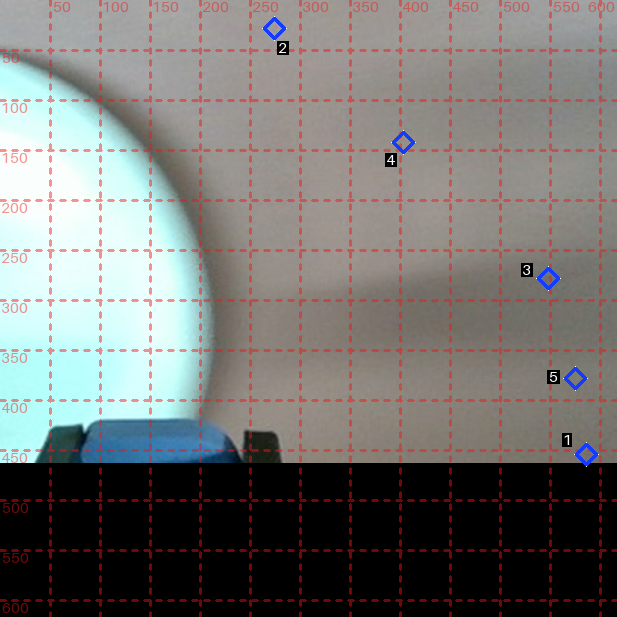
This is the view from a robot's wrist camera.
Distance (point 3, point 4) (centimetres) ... 7.2
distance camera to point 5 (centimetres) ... 29.3
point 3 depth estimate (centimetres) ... 28.6
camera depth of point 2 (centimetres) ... 26.8
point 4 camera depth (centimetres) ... 27.6
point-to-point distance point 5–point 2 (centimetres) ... 17.0
